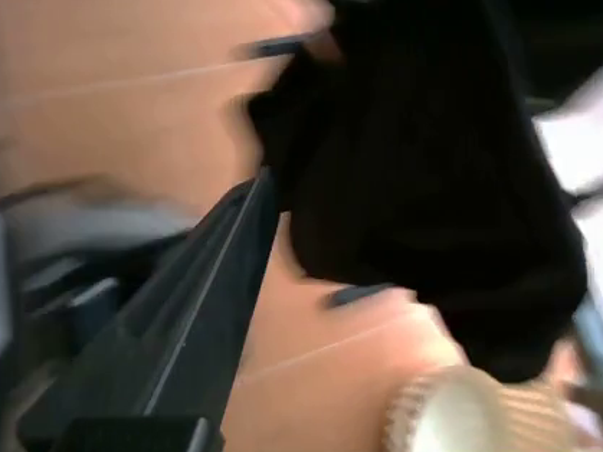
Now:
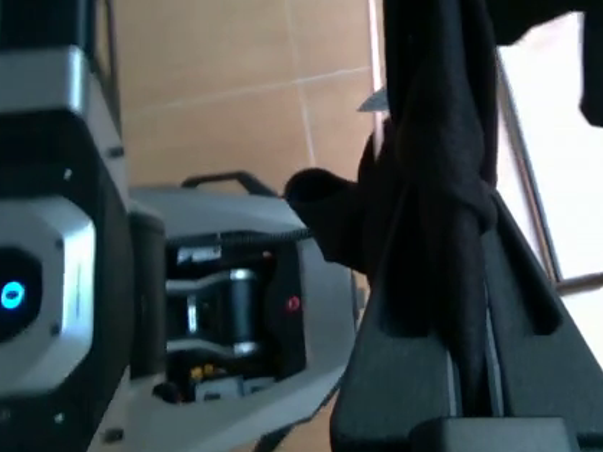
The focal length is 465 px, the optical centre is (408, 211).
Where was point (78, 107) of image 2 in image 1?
out of view
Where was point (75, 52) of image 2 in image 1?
out of view
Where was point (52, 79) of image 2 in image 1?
out of view
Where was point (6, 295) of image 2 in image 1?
out of view
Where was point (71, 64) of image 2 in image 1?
out of view
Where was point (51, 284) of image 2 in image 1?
out of view
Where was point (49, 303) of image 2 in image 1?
out of view
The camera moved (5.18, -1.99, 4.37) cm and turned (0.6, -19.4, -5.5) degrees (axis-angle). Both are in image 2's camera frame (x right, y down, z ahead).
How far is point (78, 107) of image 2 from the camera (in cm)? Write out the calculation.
Same point in image 1: out of view, so can't triangulate
Depth by eye ≈ 35.4 cm
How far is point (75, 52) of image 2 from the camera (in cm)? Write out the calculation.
Same point in image 1: out of view, so can't triangulate
Depth by eye ≈ 36.1 cm
